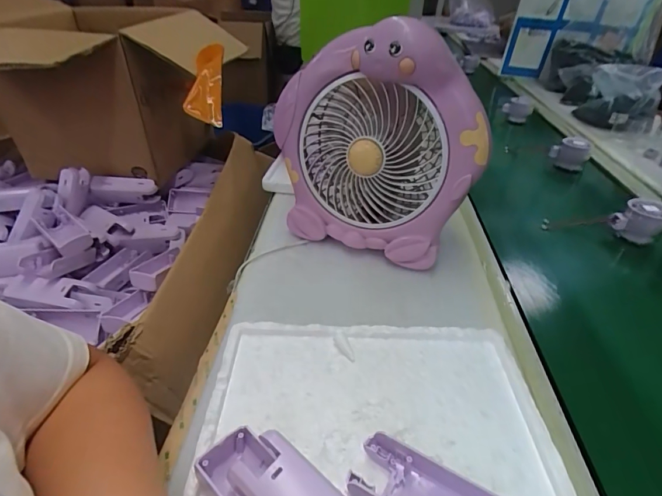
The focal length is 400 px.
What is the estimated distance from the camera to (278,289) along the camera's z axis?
1.686 ft

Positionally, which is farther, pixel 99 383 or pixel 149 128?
pixel 149 128

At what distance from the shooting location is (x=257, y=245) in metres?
0.558

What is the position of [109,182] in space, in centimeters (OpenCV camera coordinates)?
(-37.7, -11.2, 67.0)

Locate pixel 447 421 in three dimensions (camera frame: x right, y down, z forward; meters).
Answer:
(0.098, 0.146, 0.336)

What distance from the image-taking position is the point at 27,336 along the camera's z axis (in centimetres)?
25.7

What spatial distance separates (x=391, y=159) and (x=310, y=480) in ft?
1.134

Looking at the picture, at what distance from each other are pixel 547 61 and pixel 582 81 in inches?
11.53

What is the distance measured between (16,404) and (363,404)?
245 millimetres

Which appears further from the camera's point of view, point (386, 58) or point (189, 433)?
point (386, 58)

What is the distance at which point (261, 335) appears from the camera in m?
0.402

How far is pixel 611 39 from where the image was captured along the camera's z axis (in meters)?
1.235

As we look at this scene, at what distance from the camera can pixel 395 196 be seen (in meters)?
0.497

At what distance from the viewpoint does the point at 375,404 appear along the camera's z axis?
34.4 centimetres

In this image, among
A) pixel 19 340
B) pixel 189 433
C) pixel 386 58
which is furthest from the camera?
pixel 386 58

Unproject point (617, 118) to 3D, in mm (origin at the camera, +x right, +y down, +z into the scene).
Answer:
(679, -308, 951)

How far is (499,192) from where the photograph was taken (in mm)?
1407

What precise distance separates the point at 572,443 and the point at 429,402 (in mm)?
122

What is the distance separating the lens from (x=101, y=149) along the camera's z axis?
2.138 ft

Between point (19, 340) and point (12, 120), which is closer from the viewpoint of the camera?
point (19, 340)

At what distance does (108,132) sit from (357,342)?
0.530m

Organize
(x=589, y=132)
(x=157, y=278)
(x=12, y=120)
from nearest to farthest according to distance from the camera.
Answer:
(x=157, y=278) → (x=12, y=120) → (x=589, y=132)

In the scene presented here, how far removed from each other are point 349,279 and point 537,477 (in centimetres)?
28.8
